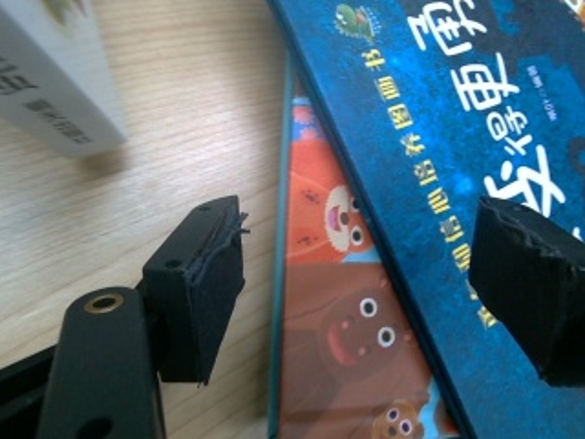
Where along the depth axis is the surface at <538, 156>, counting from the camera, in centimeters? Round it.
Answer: About 14 cm
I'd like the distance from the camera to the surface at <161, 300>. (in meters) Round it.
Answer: About 0.07 m
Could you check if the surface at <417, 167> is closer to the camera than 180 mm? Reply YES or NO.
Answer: YES
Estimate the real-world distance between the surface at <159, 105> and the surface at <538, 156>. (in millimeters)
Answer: About 130 mm
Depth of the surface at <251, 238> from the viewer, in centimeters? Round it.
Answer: About 12 cm
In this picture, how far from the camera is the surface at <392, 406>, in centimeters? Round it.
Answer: About 11 cm
